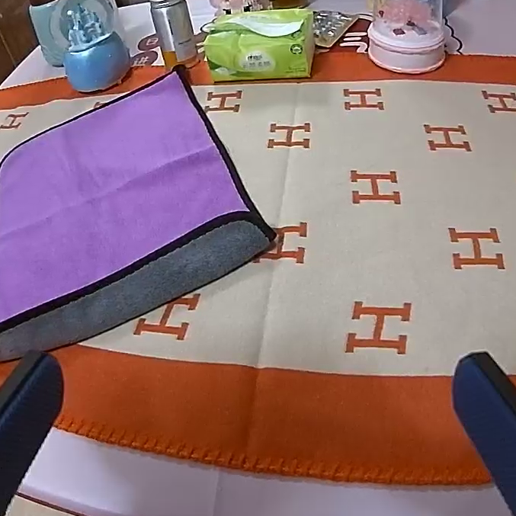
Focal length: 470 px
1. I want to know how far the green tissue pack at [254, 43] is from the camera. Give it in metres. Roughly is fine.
0.56 metres
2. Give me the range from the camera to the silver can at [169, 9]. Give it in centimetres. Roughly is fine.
59 centimetres
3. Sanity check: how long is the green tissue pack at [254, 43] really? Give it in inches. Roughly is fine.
6 inches
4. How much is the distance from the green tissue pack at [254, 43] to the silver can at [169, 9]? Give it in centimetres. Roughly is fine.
14 centimetres
